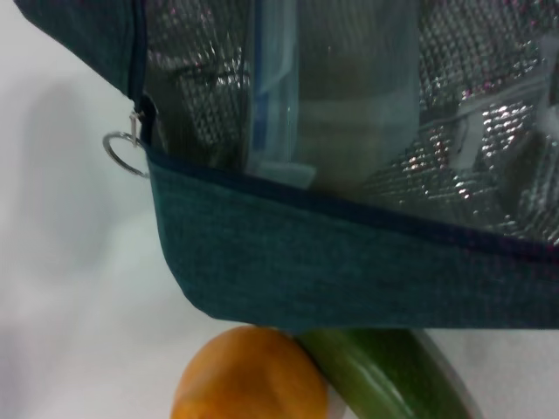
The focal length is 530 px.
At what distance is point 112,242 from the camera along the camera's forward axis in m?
0.356

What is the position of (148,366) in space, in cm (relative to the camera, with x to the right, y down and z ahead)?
(-8.2, 9.2, 31.9)

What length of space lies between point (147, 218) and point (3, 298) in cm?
10.9

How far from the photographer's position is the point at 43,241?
0.368 metres

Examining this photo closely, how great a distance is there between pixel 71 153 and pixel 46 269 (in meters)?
0.088

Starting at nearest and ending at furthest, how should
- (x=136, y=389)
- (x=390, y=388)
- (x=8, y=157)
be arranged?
(x=390, y=388), (x=136, y=389), (x=8, y=157)

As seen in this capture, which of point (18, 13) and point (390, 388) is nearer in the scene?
point (390, 388)

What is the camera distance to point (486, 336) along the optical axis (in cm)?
27.7

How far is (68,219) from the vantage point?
0.370 meters

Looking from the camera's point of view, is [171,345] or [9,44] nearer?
[171,345]

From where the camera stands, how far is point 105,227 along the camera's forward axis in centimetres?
36.2

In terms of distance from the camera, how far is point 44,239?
1.207 feet

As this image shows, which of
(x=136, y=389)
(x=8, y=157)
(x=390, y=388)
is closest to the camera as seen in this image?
(x=390, y=388)

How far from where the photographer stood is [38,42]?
441 millimetres

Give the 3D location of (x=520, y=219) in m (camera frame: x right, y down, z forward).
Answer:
(0.126, 0.004, 0.287)

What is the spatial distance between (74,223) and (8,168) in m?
0.079

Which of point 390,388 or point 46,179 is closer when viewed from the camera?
point 390,388

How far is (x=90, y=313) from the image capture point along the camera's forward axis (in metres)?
0.340

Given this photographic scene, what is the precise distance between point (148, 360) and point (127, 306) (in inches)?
1.48

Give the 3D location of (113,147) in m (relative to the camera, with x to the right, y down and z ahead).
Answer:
(-0.124, -0.047, 0.386)

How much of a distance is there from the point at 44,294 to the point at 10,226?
62mm

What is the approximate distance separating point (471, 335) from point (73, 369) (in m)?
0.235

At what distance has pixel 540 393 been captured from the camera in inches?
10.34
